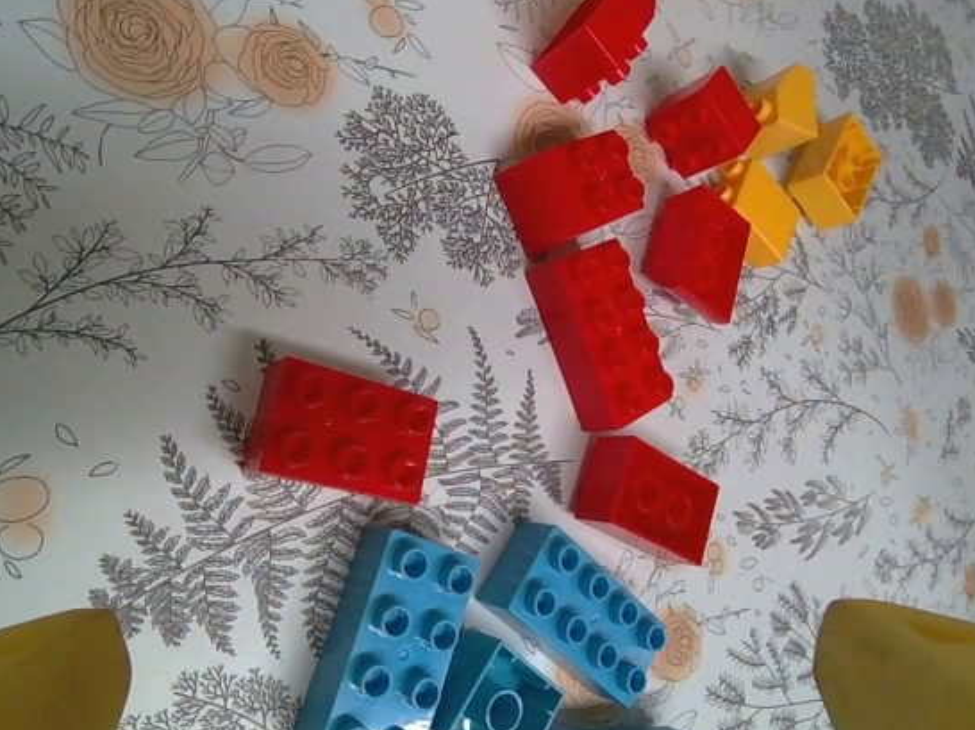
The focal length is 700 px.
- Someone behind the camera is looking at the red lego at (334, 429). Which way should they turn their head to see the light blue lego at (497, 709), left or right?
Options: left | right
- right
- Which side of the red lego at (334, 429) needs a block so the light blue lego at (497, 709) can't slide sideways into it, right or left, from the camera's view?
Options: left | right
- right
